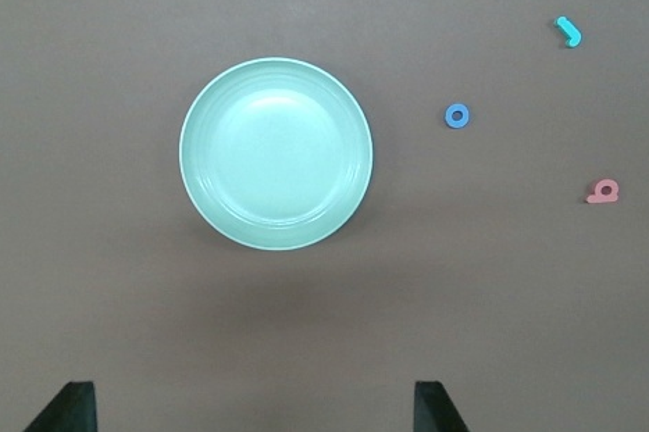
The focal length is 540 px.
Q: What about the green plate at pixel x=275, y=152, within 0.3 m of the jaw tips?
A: No
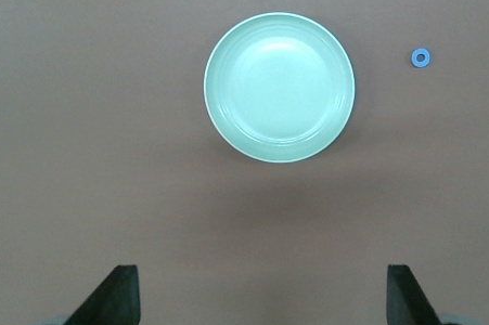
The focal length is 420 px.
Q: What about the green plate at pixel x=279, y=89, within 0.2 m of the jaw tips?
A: No
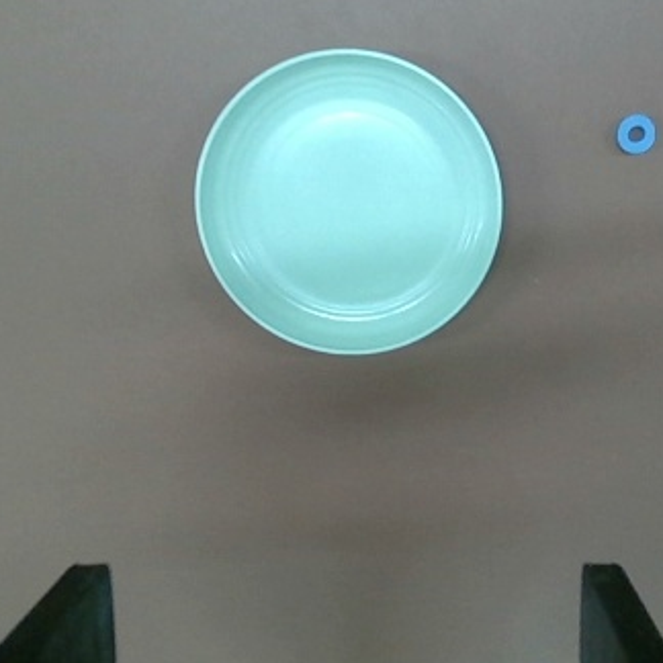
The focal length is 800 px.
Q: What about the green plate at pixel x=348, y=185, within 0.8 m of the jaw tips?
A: Yes
